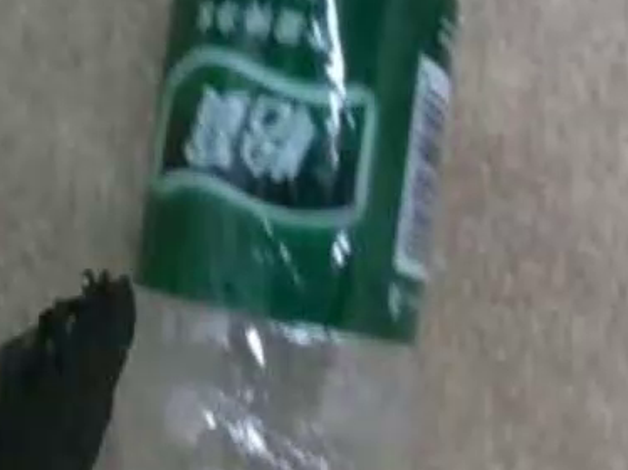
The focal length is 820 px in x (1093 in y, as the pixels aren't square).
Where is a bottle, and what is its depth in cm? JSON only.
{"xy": [264, 412], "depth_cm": 16.4}
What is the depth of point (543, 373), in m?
0.25
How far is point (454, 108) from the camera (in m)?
0.24
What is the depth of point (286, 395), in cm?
16.4
